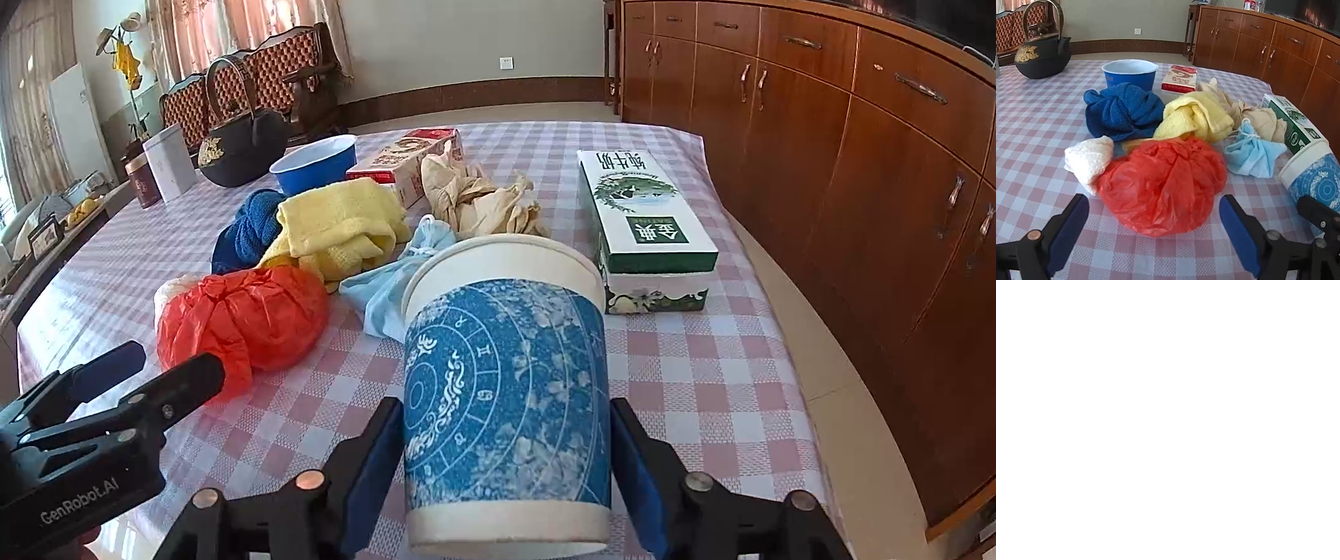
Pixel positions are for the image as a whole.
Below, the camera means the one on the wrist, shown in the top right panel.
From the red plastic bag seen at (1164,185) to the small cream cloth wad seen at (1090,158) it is 0.06 meters.
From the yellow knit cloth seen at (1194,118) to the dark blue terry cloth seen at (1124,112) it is 0.08 meters.
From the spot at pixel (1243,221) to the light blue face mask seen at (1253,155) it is 0.11 meters.
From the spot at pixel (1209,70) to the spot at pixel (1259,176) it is 0.38 meters.
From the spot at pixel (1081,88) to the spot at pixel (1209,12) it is 1.91 meters.
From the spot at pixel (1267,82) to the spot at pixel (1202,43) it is 1.05 meters.
